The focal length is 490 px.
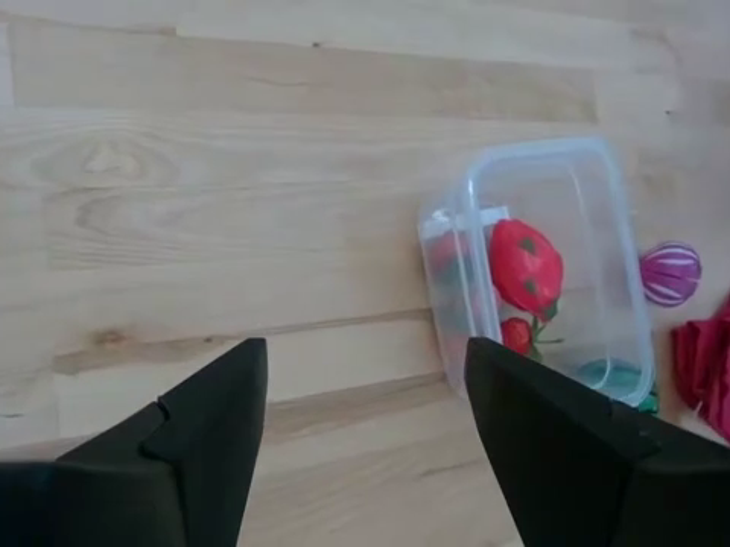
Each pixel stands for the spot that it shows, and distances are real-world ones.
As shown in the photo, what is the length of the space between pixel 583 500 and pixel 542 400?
0.58 inches

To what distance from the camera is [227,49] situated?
30.9 cm

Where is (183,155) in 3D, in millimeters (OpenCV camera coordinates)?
(-112, -73, 295)

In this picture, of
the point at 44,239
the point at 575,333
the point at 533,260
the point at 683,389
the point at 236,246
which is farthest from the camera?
the point at 683,389

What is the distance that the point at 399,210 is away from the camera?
1.169ft

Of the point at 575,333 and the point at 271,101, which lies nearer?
the point at 271,101

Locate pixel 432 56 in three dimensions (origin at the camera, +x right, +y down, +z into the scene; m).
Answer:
(0.050, -0.163, 0.374)

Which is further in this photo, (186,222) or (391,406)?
(391,406)

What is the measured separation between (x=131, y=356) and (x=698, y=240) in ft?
1.669

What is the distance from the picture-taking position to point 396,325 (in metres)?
0.351

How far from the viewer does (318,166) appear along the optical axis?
13.07 inches

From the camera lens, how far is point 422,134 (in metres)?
0.367

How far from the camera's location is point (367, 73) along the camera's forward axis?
0.351m

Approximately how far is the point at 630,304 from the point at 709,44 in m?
0.349

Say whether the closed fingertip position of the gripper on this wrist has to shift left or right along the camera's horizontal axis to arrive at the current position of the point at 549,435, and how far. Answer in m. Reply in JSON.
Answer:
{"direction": "right", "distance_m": 0.026}

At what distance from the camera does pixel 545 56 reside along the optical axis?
16.57 inches

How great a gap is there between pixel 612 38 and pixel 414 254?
286 mm

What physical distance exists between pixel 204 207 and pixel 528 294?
0.222 meters

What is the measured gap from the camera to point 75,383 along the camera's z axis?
264 mm

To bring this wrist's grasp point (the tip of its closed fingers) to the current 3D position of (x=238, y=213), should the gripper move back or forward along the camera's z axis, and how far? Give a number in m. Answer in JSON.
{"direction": "forward", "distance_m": 0.198}

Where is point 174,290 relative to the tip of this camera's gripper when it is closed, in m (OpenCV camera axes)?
(-0.117, -0.010, 0.179)

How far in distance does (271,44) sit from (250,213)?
114 millimetres

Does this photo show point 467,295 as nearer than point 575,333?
Yes

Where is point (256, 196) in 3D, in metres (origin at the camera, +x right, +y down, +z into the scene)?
(-0.070, -0.049, 0.313)

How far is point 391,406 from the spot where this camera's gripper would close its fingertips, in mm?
248

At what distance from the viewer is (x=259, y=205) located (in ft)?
1.029

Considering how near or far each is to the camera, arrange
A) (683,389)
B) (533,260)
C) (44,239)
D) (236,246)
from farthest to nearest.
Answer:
1. (683,389)
2. (533,260)
3. (236,246)
4. (44,239)
